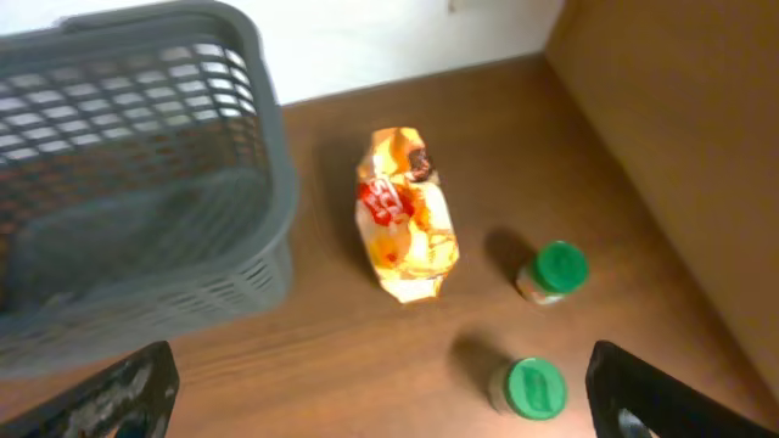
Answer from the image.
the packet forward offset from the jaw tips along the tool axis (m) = 0.32
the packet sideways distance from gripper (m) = 0.02 to the right
